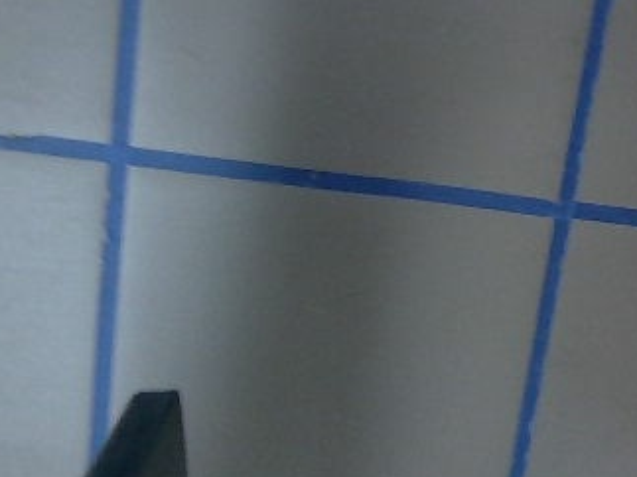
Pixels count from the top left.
How far off is the point at (338, 127) from whoever took this picture, in inches?
Answer: 18.9
If I'm looking through this camera, how far away is the point at (176, 46), in inches?
Answer: 18.4
What distance separates the point at (413, 272) from the camera, in inches?
Answer: 19.9
Measure the point at (413, 272) to the point at (176, 46), straight line. Answer in inches.
Answer: 6.8
So is the point at (525, 180) further from the camera than 10 in, would you say? Write 1 for yes and 0 for no.
Answer: 1
Distance of the point at (525, 180) relative to the point at (283, 198), in inches?
Answer: 5.2
